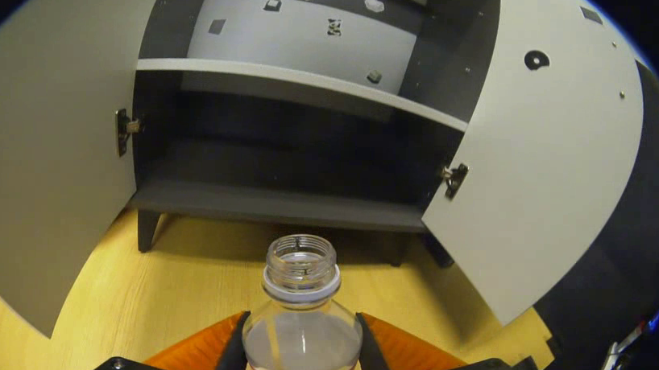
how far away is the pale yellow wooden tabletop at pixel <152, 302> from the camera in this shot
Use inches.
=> 9.3
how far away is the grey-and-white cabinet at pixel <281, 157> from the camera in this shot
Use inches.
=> 18.3
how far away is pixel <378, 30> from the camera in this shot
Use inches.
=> 19.3
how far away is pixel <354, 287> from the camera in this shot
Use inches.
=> 14.5
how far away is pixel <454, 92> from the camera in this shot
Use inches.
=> 15.3
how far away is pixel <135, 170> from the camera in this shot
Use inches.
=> 10.2
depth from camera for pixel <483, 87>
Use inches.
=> 12.2
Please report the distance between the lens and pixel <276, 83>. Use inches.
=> 19.2
